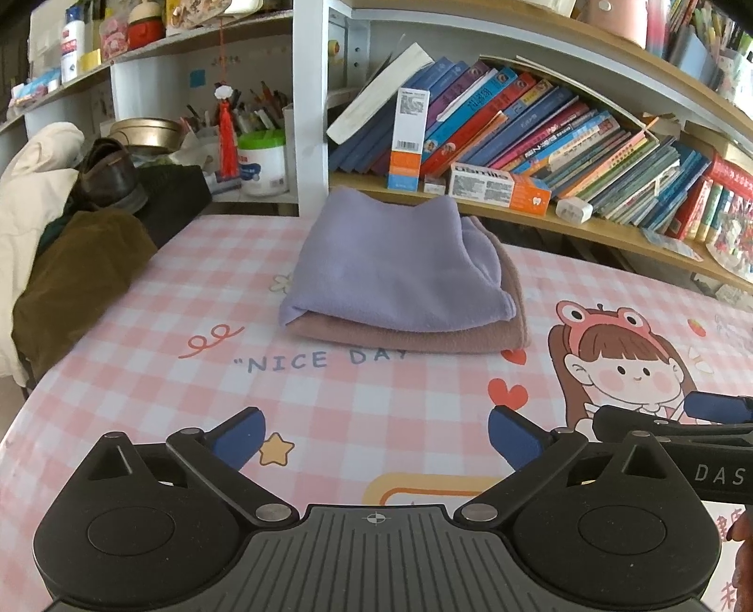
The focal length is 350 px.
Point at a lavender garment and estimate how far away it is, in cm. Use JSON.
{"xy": [404, 269], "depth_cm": 27.3}
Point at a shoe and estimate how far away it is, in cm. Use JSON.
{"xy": [108, 179], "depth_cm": 31.9}
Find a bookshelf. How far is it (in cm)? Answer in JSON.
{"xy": [597, 230], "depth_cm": 43.1}
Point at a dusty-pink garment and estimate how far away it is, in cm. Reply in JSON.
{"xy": [503, 334], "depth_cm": 26.6}
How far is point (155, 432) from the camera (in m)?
0.207
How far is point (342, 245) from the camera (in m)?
0.292
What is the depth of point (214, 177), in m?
0.533
